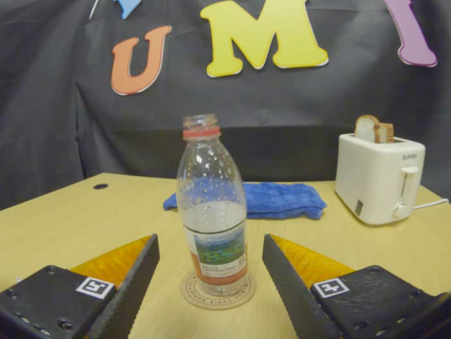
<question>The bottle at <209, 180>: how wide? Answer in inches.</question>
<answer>~2.2in</answer>
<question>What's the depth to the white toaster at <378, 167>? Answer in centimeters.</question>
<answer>~26.0cm</answer>
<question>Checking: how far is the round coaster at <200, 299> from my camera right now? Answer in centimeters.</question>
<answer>~17.8cm</answer>
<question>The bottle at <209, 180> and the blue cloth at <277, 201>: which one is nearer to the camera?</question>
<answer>the bottle</answer>
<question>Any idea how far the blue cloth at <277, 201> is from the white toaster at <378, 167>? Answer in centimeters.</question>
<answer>~22.6cm</answer>
